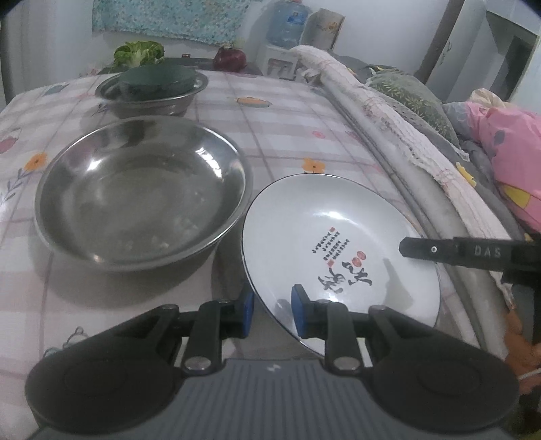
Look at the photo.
> Depth reading at the spot at (394,284)?
Approximately 20 cm.
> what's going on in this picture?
a black gripper is reaching over a table with a patterned cloth, holding or touching a white oval dish near some metal bowls, with a hand visible on the right.
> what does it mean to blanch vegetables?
boil them briefly, then cool them in ice water
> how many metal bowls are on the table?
two
> What's the z-distance of the rolled quilt located at (388,112) from the camera?
43 cm or so.
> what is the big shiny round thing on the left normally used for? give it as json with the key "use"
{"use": "holding, mixing or washing food"}
